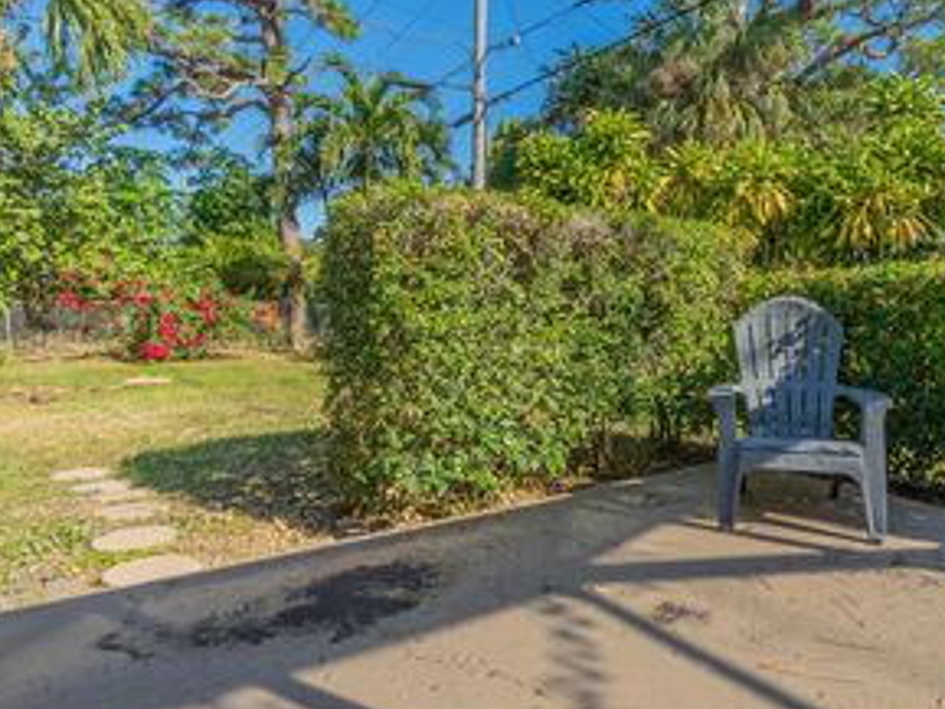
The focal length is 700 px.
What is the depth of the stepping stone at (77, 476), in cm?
422.9
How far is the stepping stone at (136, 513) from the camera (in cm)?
350.8
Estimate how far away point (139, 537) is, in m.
3.078
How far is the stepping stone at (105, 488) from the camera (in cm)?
394.1
